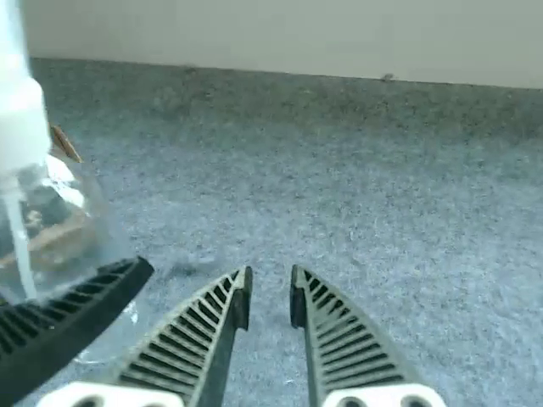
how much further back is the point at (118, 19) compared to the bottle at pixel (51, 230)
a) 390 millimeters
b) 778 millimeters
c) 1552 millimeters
a
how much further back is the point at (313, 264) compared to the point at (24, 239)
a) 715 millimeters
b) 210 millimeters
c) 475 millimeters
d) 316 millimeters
b
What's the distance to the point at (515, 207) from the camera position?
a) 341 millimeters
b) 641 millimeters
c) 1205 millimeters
a
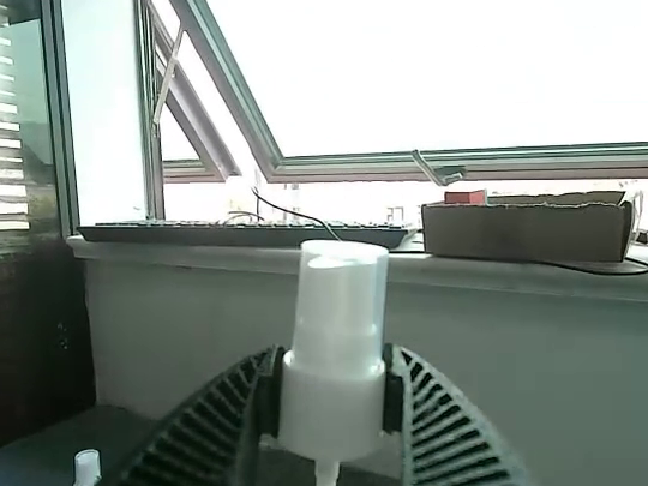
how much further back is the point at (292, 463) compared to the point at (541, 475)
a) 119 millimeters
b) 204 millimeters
a
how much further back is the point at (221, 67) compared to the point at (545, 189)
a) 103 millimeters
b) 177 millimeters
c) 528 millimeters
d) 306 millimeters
b
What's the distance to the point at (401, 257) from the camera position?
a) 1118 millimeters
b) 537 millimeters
b
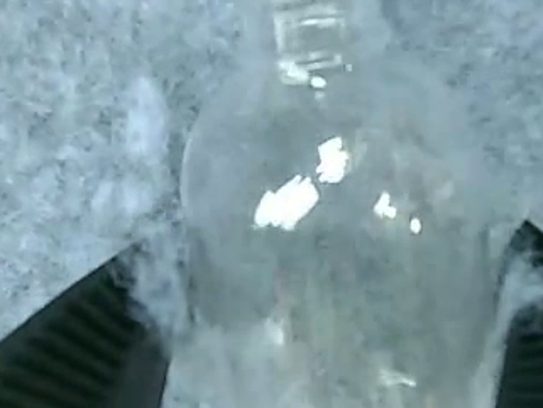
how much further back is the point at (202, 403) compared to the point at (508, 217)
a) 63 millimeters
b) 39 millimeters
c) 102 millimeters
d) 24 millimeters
d
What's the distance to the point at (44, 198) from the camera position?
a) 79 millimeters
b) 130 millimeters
b
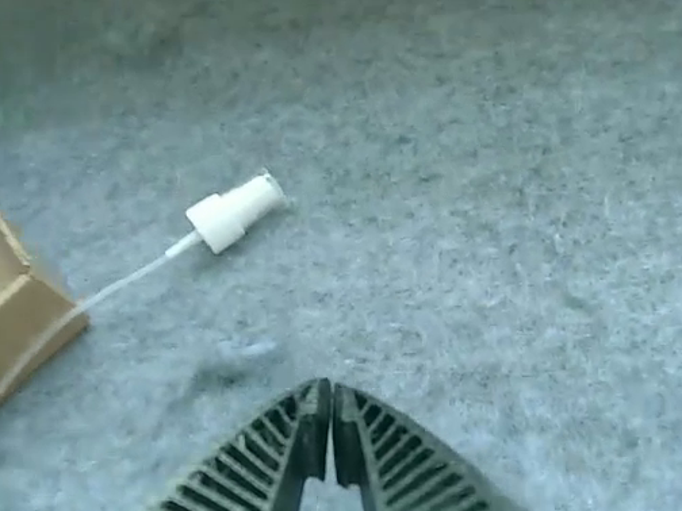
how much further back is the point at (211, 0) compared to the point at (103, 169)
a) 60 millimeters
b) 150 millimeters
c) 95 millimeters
a
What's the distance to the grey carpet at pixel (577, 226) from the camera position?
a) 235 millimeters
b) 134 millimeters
a
